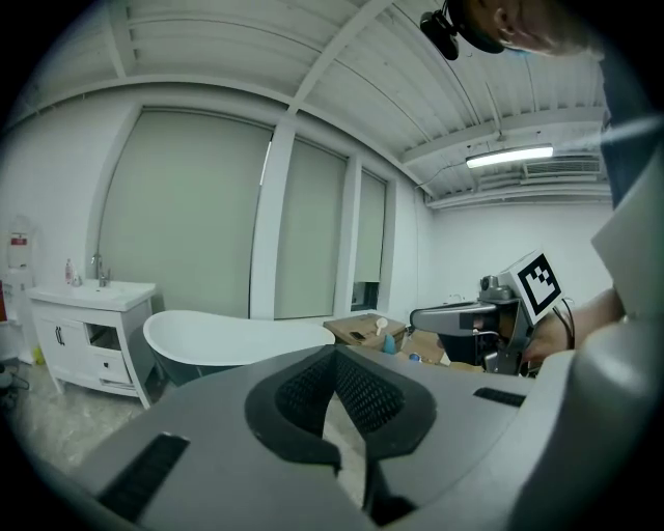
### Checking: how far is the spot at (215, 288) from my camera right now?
1.20 m.

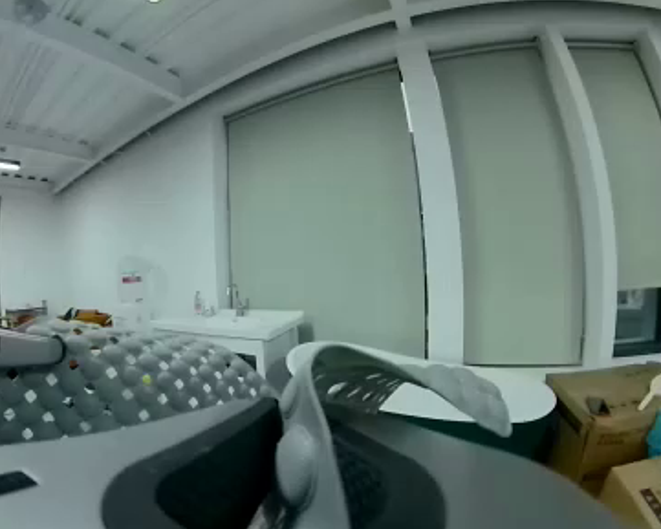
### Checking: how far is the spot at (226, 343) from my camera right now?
1.49 m.

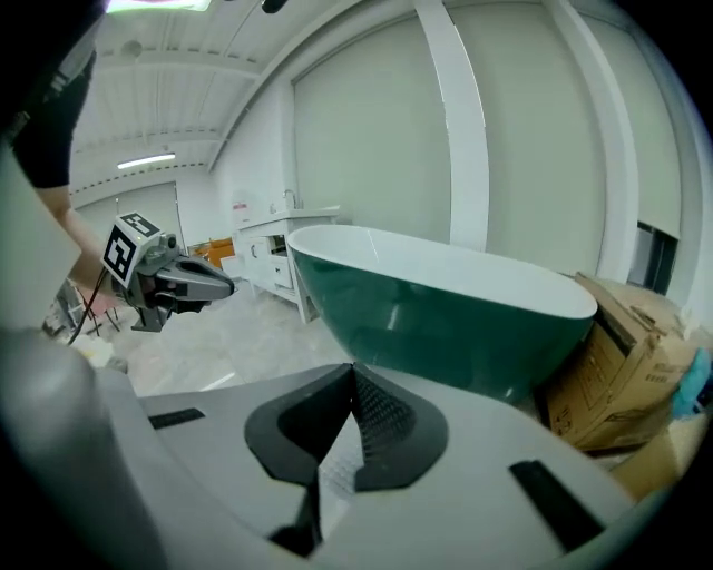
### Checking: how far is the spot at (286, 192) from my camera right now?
1.51 m.

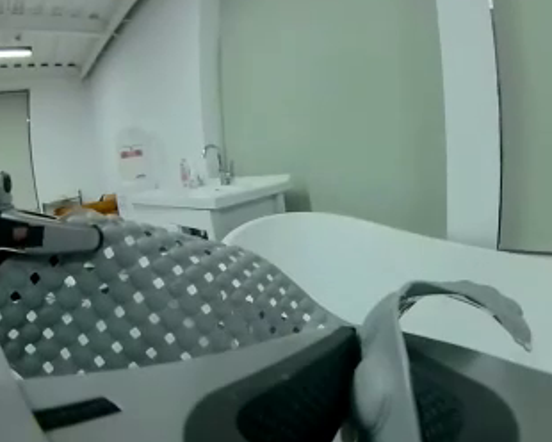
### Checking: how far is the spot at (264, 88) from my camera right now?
1.59 m.

